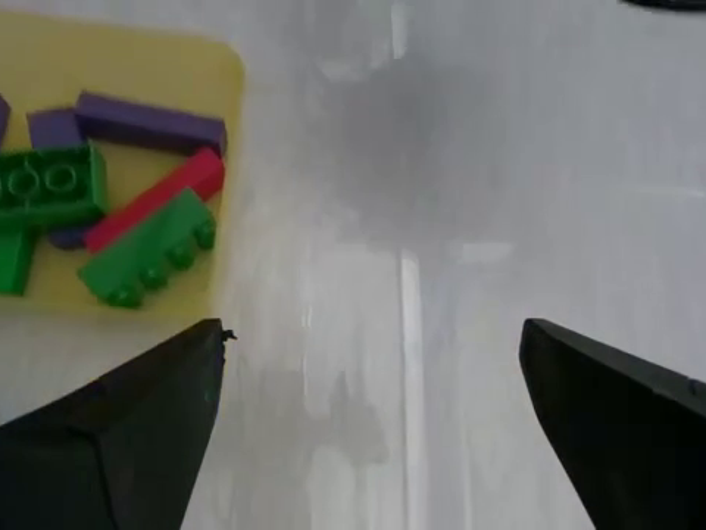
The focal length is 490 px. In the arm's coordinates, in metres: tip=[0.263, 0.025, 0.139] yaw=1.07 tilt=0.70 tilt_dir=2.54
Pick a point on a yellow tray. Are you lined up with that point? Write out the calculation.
Yellow tray: pixel (168, 89)
Spot straight below the gripper: (317, 397)
Error right in the image ~ -0.091 m
Error up in the image ~ 0.175 m
Image right, in the arm's axes = (cos(yaw), sin(yaw)) = (cos(1.07), sin(1.07)) = (0.480, 0.877)
Image up, in the arm's axes = (-sin(yaw), cos(yaw)) = (-0.877, 0.480)
Move = error right * image right + error up * image up = -0.091 * (0.480, 0.877) + 0.175 * (-0.877, 0.480) = (-0.197, 0.004) m
Goal = tip + move = (0.263, 0.025) + (-0.197, 0.004) = (0.066, 0.029) m
Distance to move = sqrt((-0.197)**2 + 0.004**2) = 0.197 m
Lined up (within 0.02 m)? 0.197 >= 0.02, so no
